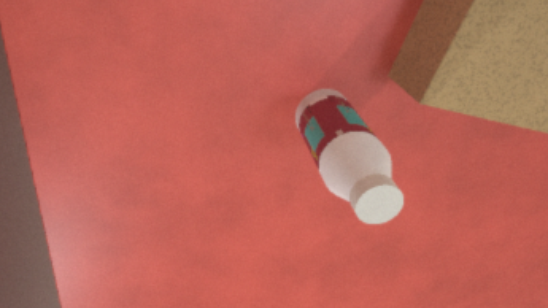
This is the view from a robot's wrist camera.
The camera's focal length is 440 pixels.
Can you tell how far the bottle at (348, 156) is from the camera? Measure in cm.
Approximately 30.5 centimeters
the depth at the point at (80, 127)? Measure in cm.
Approximately 36.7 centimeters
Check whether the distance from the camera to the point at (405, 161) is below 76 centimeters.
Yes
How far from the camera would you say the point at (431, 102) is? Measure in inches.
Approximately 13.6 inches
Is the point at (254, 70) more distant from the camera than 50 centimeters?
No
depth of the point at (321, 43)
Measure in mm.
Approximately 372 millimeters
